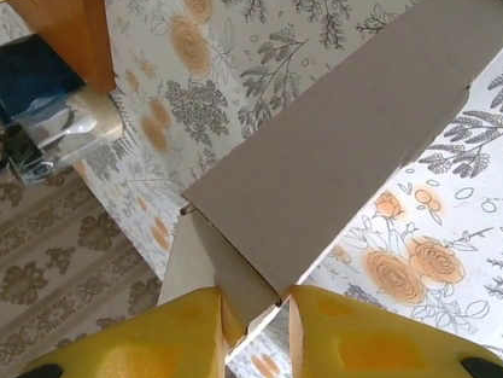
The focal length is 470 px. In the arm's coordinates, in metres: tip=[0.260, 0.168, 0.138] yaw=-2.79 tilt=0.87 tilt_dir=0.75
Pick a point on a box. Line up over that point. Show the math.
Box: at (347, 143)
Spot straight below the gripper: (260, 309)
Gap right in the picture: about -0.011 m, after correcting for the viewing angle (in raw pixels, the point is right of the landing spot)
Gap up in the picture: about 0.011 m
Picture right, in the arm's axes = (cos(yaw), sin(yaw)) = (cos(-2.79), sin(-2.79)) = (-0.939, -0.344)
Picture up, in the arm's axes = (-sin(yaw), cos(yaw)) = (0.344, -0.939)
Move = gap right * picture right + gap up * picture up = -0.011 * (-0.939, -0.344) + 0.011 * (0.344, -0.939) = (0.014, -0.007) m
New position = tip + move = (0.260, 0.168) + (0.014, -0.007) = (0.274, 0.161) m
Distance to move = sqrt(0.014^2 + (-0.007)^2) = 0.016 m
Lined up already (within 0.02 m)? 0.016 < 0.02, so yes
